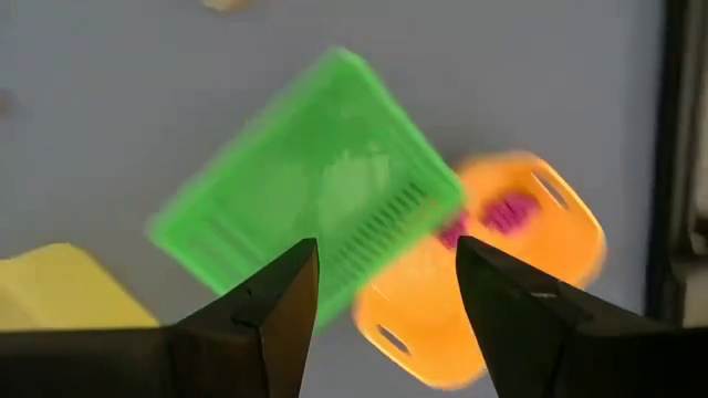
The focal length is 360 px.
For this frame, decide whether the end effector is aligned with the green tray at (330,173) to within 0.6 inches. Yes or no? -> no
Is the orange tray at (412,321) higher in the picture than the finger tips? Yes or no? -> no
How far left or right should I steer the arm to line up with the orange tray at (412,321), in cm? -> 3.8 centimetres to the right
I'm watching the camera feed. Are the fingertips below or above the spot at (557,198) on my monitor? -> below
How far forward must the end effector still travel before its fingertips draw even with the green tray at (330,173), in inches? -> 6.0 inches
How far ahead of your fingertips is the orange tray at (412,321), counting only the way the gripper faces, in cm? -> 14.1 centimetres
